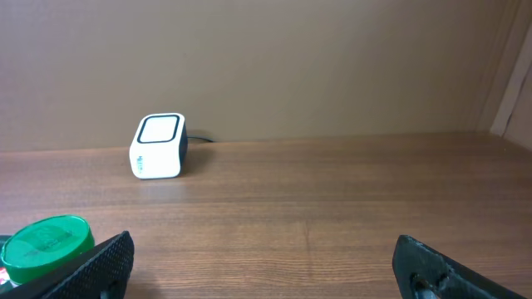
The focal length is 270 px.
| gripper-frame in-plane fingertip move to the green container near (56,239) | Left: 194 millimetres, down: 109 millimetres |
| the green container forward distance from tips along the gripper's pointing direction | 118 millimetres |
